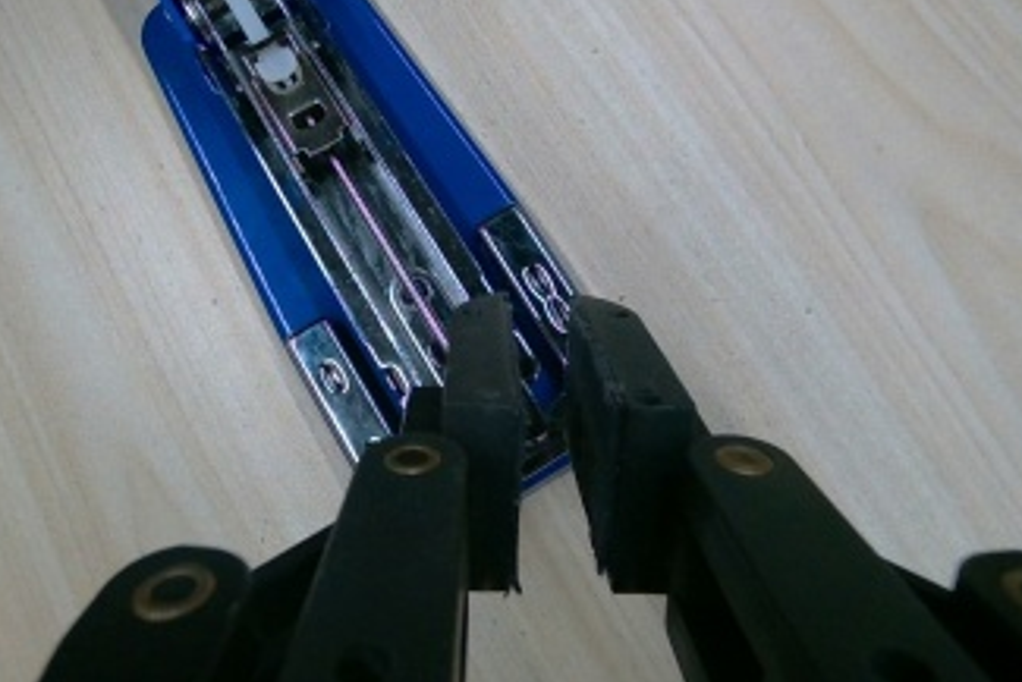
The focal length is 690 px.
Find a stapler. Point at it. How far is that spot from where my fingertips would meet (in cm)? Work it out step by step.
Where the fingertips would meet: at (534, 350), depth ≈ 11.2 cm
Stapler: at (382, 227), depth ≈ 12.7 cm
Forward = object depth - fingertip depth = 12.7 - 11.2 = 1.5 cm
Right of the fingertips ≈ -2.7 cm
Down from the fingertips ≈ -2.2 cm
Distance = √(forward² + right² + down²) = √(1.5² + (-2.7)² + (-2.2)²) = 3.8 cm
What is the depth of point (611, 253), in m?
0.15
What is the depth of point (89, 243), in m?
0.15
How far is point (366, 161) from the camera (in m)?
0.13
